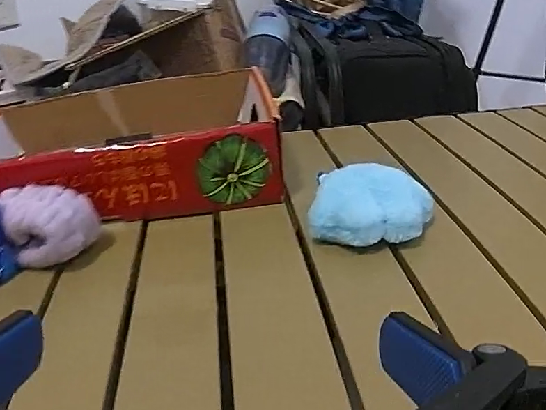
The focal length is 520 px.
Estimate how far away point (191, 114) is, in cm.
62.7
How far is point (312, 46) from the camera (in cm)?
66.8
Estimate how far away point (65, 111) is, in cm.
62.4
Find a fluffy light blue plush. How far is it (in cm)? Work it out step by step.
Location: (364, 205)
Edge pixels: (315, 197), (431, 215)
Size in the image = sqrt((431 - 315)^2 + (215 - 197)^2) = 117 px
True size: about 8.3 cm
Distance = focal length * true size / size in the image = 520 * 8.3 / 117 = 36.9 cm
